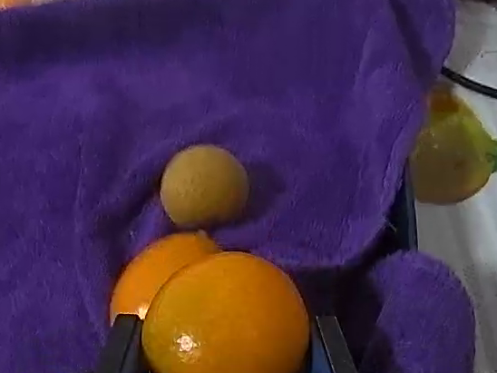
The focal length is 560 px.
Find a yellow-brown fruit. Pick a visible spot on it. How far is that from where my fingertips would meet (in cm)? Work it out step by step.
Where the fingertips would meet: at (230, 343), depth ≈ 12.9 cm
Yellow-brown fruit: at (204, 185), depth ≈ 17.0 cm
Forward = object depth − fingertip depth = 17.0 − 12.9 = 4.1 cm
Right of the fingertips ≈ -0.8 cm
Down from the fingertips ≈ -3.8 cm
Total distance = √(forward² + right² + down²) = √(4.1² + (-0.8)² + (-3.8)²) = 5.6 cm
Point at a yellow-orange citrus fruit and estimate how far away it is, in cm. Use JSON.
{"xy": [227, 332], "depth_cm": 10.2}
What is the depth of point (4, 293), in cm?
17.9
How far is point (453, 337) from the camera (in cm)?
11.1
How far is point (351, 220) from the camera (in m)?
0.154
